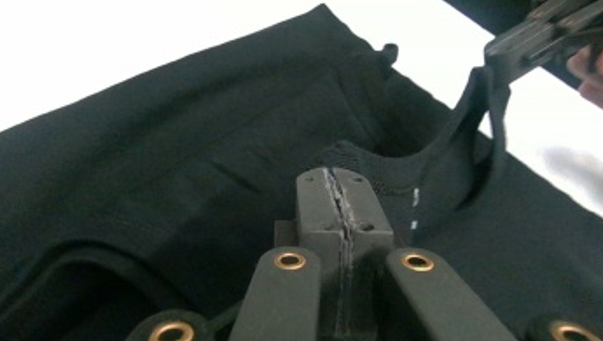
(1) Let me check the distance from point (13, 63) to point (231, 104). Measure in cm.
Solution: 12.5 cm
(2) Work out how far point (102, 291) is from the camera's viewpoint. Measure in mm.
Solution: 154 mm
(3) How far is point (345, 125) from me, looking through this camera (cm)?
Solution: 27.7 cm
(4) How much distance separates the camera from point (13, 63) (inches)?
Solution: 8.3 in
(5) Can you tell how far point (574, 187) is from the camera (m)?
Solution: 0.344 m
